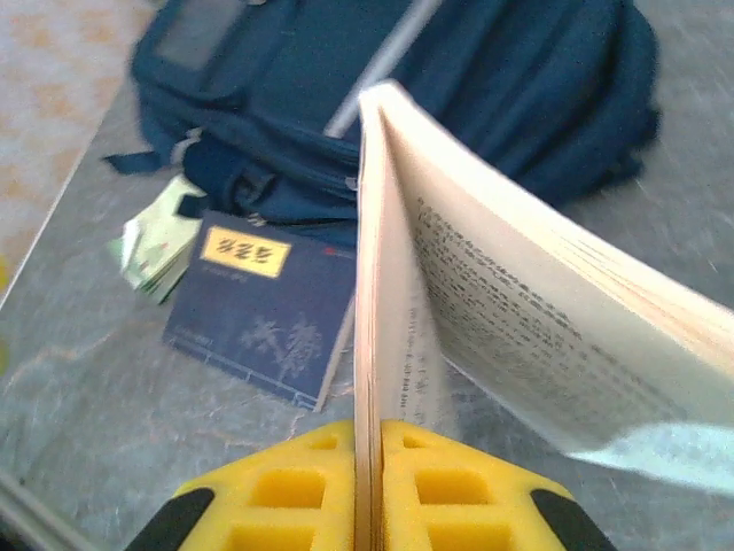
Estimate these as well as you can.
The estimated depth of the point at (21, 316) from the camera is 54.6 cm.
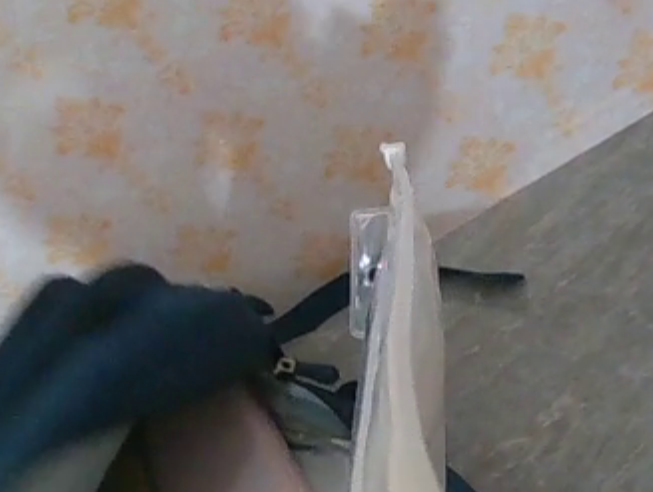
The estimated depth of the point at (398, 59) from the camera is 55.5 cm.
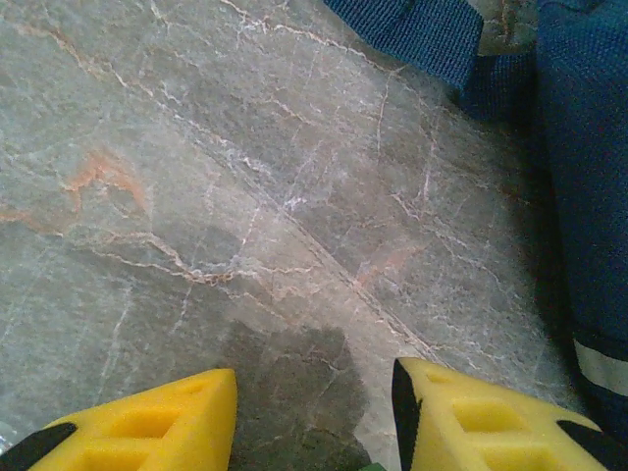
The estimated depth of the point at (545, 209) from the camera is 13.3 cm.
